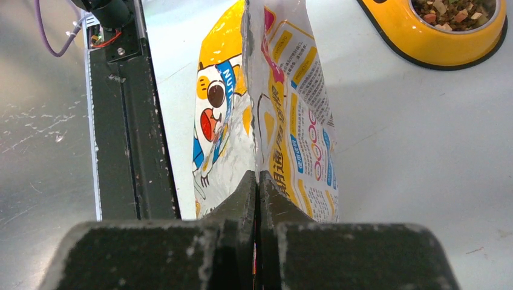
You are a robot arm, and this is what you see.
The jaws are nearer to one of the yellow feeder @ column 424, row 43 and the foil @ column 271, row 103, namely the foil.
The distance from the fingertips to the black rail @ column 130, row 121 is 39.6 cm.
